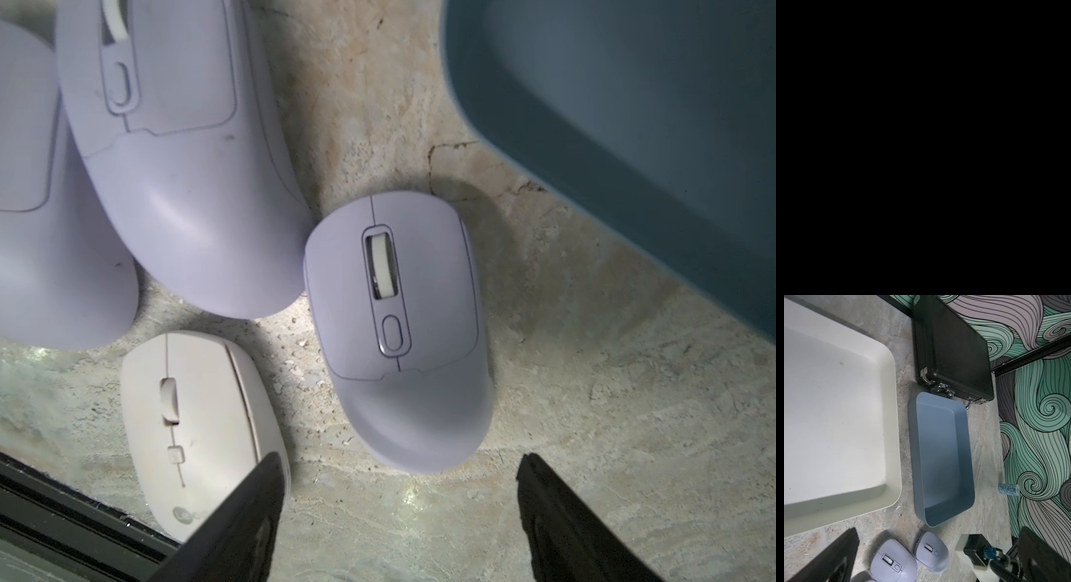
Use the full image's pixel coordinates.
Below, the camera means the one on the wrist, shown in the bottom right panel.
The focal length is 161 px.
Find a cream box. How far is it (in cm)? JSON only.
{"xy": [821, 419], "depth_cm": 24.2}
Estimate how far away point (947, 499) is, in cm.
42.0
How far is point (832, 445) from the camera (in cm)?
24.9
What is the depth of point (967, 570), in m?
0.452
